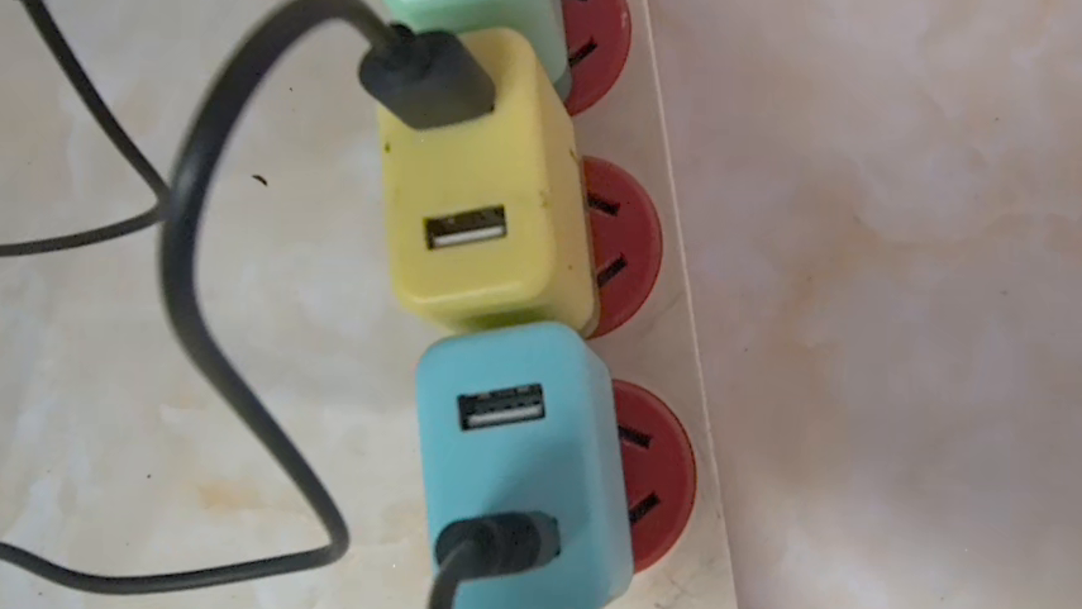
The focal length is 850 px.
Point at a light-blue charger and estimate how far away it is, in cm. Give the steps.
Location: (514, 390)
Edges: (424, 488), (619, 464)
Span in the image = sqrt((619 - 424)^2 + (488 - 464)^2) = 196 px
Real span ≈ 2.8 cm
Depth = focal length * real span / span in the image = 850 * 2.8 / 196 = 12.1 cm
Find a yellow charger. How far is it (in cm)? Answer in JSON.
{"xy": [481, 185], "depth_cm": 12.8}
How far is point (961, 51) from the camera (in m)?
0.209
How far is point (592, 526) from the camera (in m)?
0.120
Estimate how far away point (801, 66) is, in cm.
21.1
